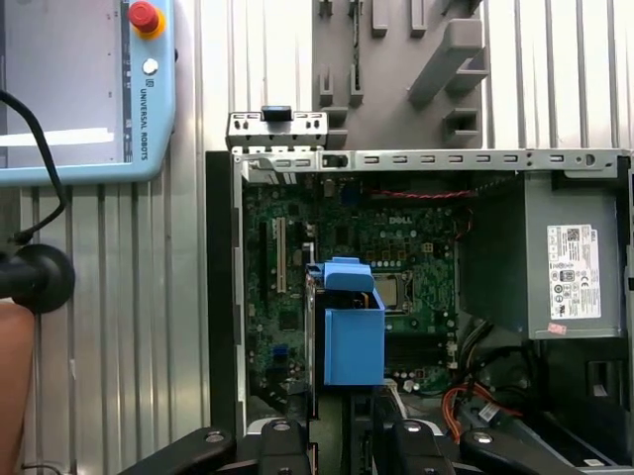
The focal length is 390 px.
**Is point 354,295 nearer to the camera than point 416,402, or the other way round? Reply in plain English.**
Looks like point 354,295.

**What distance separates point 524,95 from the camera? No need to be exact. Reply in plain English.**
About 0.48m from the camera.

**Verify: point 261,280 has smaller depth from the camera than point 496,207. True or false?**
false

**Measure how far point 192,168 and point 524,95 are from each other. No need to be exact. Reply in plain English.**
roughly 0.42m

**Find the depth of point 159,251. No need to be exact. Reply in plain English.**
0.47m, roughly.

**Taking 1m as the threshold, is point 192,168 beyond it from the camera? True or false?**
false

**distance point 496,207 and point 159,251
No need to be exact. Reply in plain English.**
I get 0.37m.

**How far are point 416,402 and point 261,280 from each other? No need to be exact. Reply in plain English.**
Somewhere around 0.23m.

